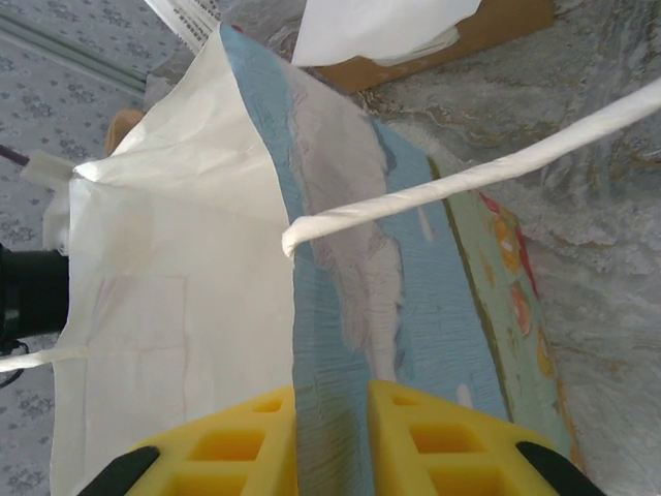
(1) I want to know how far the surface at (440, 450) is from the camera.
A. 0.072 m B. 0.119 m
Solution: A
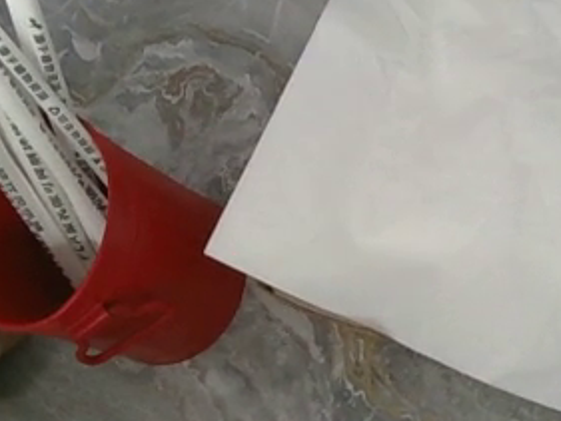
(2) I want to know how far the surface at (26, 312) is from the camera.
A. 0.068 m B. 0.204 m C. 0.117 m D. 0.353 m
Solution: D
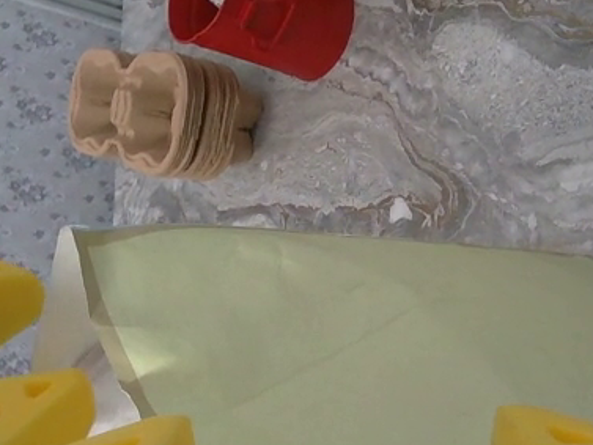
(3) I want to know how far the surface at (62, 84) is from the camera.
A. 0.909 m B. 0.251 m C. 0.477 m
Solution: A
